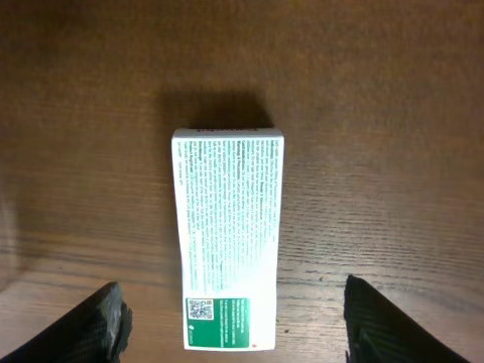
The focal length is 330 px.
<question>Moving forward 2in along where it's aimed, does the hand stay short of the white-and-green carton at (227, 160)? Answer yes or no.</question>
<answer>Yes</answer>
